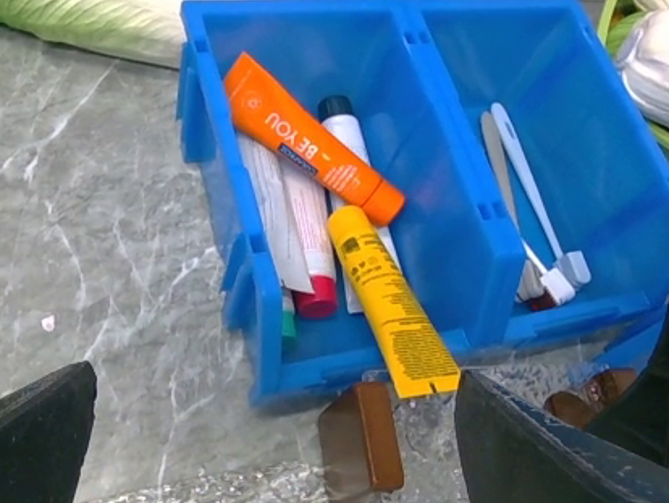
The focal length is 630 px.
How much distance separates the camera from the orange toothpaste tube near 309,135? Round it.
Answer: 17 inches.
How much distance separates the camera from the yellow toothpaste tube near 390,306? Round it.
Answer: 15 inches.
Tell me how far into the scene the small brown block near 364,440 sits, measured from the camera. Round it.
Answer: 13 inches.
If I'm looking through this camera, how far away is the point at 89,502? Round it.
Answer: 14 inches.
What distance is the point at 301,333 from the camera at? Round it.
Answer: 17 inches.
